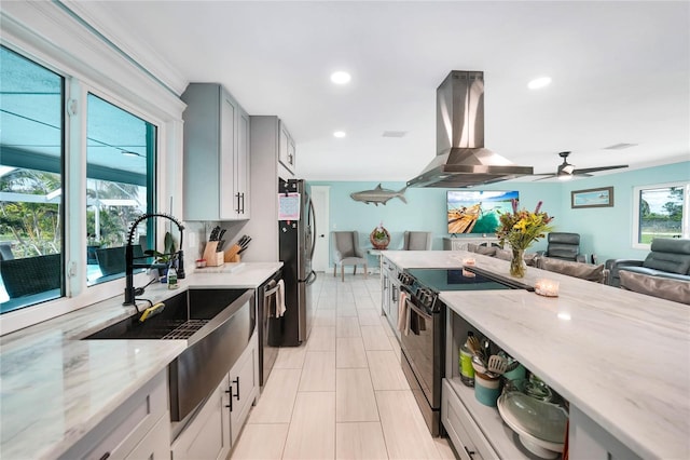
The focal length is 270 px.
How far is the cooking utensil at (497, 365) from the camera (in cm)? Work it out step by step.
Endpoints: (486, 364), (508, 364)
Real span ≈ 10.8 cm
Apparent span = 508 - 486 = 22 px
Depth = focal length · real span / apparent span = 270 · 10.8 / 22 = 132.5 cm
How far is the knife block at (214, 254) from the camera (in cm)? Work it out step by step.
Endpoints: (213, 240), (213, 266)
Real span ≈ 23.3 cm
Apparent span = 266 - 240 = 26 px
Depth = focal length · real span / apparent span = 270 · 23.3 / 26 = 242.0 cm
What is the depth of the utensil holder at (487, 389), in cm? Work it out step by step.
Endpoints: (486, 373), (486, 406)
Real span ≈ 16.8 cm
Apparent span = 406 - 373 = 33 px
Depth = focal length · real span / apparent span = 270 · 16.8 / 33 = 137.5 cm
